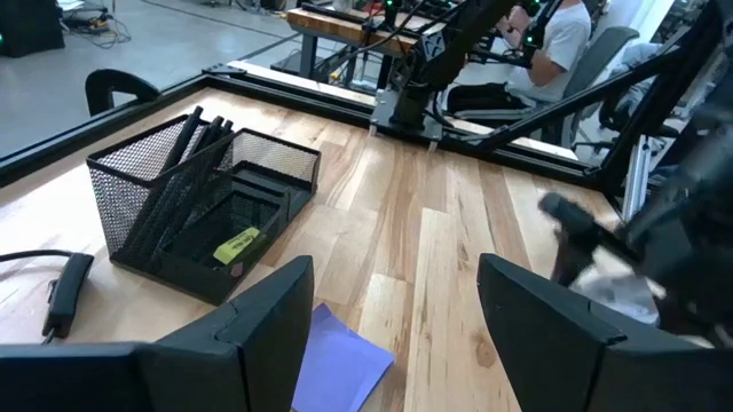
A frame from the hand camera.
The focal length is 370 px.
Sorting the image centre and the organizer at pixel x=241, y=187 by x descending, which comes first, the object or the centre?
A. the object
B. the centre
B
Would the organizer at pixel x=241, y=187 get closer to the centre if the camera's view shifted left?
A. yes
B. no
A
